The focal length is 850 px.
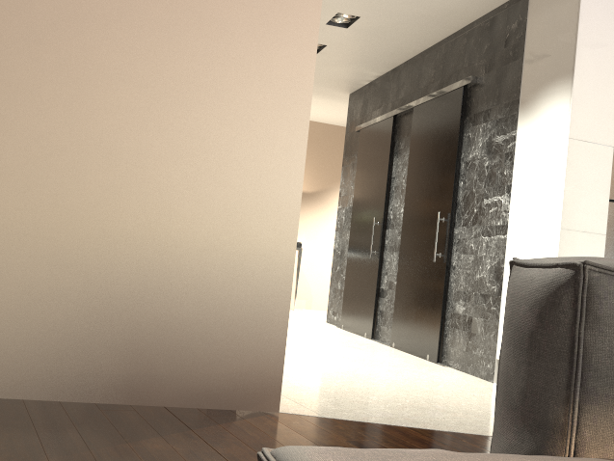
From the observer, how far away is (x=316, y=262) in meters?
11.3

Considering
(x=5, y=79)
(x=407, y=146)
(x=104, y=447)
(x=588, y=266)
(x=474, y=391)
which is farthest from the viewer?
(x=407, y=146)

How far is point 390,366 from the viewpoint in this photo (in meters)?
5.55

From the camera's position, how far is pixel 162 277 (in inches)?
135

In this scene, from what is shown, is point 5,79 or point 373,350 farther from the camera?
point 373,350

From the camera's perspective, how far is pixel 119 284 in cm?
340

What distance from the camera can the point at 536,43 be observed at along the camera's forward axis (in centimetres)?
513

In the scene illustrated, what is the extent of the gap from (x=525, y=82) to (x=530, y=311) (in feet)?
13.5

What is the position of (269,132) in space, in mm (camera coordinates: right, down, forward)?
(-154, -407, 3541)

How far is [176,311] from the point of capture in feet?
11.3

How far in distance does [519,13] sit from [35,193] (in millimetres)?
3415

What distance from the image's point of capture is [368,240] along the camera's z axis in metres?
7.87

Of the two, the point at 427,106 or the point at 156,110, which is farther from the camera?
the point at 427,106

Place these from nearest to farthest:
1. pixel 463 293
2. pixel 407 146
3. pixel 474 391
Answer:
pixel 474 391
pixel 463 293
pixel 407 146

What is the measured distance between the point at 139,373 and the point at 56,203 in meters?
0.74

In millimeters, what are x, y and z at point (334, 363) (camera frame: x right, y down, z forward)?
(182, 854, 5470)

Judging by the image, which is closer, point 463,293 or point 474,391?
point 474,391

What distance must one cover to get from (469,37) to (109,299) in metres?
3.79

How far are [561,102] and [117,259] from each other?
2722mm

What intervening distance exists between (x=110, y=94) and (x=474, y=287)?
3051 mm

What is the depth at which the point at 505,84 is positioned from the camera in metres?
5.48

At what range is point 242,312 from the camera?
11.5 ft

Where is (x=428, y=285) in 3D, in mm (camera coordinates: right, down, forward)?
(911, 415, 6312)
